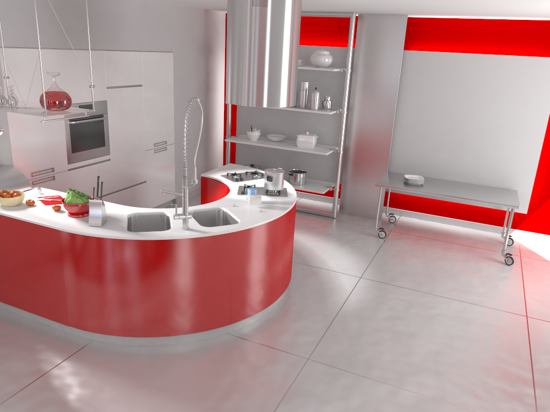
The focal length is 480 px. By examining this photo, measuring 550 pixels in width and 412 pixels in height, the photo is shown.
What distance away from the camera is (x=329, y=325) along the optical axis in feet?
12.8

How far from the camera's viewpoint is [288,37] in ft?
13.1

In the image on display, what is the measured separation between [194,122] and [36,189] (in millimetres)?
2981

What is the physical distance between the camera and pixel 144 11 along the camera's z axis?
5.42 m

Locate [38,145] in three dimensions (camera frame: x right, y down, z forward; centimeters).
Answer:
(-220, -57, 444)

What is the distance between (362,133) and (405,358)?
3.42 meters

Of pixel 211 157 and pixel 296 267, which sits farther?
pixel 211 157

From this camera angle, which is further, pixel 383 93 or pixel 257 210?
pixel 383 93

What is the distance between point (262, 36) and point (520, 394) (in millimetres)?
3275

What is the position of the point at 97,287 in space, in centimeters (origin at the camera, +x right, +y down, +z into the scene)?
(-125, 58, 335)

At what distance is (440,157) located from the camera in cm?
598

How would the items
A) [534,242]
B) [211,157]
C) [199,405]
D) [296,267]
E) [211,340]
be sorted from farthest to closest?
[211,157] → [534,242] → [296,267] → [211,340] → [199,405]

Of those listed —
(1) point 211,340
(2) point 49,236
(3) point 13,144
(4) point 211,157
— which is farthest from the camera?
(4) point 211,157

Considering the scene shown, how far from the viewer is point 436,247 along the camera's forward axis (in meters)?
5.64

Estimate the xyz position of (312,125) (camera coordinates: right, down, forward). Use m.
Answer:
(0.51, -1.11, 6.57)

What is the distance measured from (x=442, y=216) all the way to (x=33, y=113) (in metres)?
5.13

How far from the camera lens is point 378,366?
3.43 meters

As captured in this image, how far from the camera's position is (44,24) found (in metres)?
4.28

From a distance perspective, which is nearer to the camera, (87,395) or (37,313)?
(87,395)

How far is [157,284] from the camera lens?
3.34 m

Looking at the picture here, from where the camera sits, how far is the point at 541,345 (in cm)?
379

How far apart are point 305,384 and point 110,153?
11.3 ft

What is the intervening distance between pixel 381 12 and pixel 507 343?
379 centimetres
